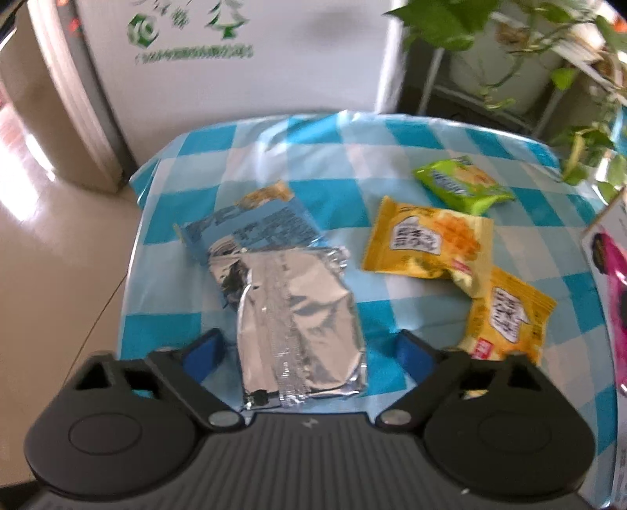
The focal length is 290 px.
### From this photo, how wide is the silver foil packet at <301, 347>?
54 millimetres.

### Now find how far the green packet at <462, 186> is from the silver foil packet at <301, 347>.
185 millimetres.

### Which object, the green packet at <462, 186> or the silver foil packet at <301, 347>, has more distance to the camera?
The green packet.

